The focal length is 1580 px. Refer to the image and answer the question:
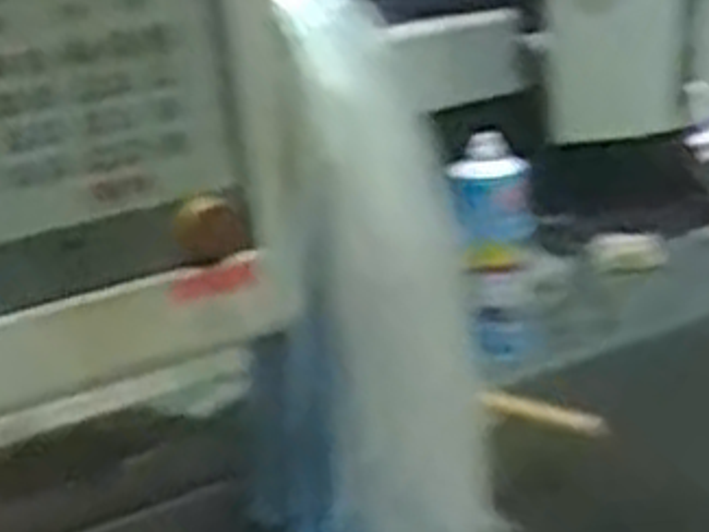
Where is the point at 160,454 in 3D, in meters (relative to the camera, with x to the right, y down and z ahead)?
(-0.165, 0.161, 1.363)

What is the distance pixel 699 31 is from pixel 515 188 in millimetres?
314

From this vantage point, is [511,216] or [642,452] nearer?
[511,216]

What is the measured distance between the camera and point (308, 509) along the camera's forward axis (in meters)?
1.206

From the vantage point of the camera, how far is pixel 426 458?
1.213m

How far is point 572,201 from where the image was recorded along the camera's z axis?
64.29 inches

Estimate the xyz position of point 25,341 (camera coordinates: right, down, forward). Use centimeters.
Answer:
(-21.6, 5.0, 106.6)

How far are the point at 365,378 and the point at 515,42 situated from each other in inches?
24.33

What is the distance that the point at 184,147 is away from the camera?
1.082 m

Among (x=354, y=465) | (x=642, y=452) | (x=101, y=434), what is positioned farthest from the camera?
(x=642, y=452)

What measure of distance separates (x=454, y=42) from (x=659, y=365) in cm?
39.2

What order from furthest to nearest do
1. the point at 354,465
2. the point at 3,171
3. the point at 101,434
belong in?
the point at 101,434 → the point at 354,465 → the point at 3,171

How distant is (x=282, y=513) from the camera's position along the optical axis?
47.66 inches

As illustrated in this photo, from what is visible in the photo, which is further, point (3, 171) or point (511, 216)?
point (511, 216)

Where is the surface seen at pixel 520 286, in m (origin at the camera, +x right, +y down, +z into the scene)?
(0.149, 0.018, 1.415)

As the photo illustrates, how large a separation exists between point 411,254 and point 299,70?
15.5 centimetres

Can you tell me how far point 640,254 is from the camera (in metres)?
1.570

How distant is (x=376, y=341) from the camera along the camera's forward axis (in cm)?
115.5

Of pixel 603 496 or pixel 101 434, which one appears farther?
pixel 603 496

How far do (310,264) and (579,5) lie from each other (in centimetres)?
51.6

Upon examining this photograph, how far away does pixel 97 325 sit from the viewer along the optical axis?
1.094 meters

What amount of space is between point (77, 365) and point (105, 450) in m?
0.242

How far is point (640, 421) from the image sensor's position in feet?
4.988
